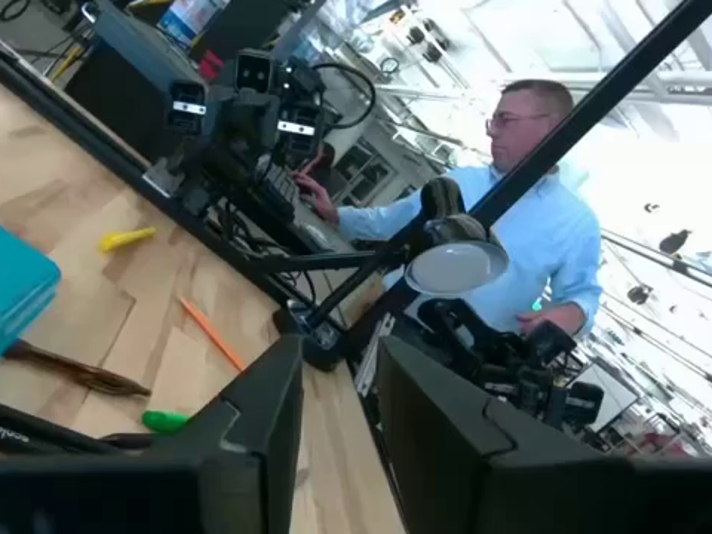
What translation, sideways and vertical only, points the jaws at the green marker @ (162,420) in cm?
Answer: 9.9 centimeters left, 14.2 centimeters down.
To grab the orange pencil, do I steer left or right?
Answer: Left.
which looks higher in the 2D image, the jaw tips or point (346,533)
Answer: The jaw tips.
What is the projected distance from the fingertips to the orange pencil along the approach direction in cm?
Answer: 30.6 centimeters.
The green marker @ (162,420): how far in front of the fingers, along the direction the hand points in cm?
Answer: 16.5 centimeters.
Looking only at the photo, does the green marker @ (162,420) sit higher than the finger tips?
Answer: No.
